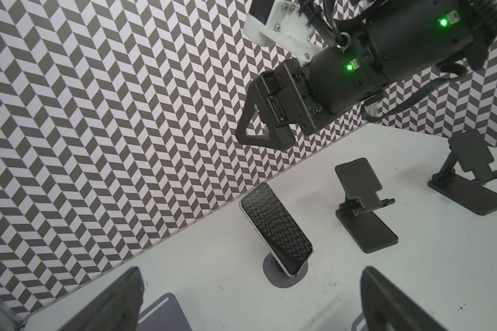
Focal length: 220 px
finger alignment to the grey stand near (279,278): Right 66 mm, then down 296 mm
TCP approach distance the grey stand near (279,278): 198 mm
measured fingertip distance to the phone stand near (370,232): 427 mm
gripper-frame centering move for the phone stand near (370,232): Right 244 mm, then down 243 mm
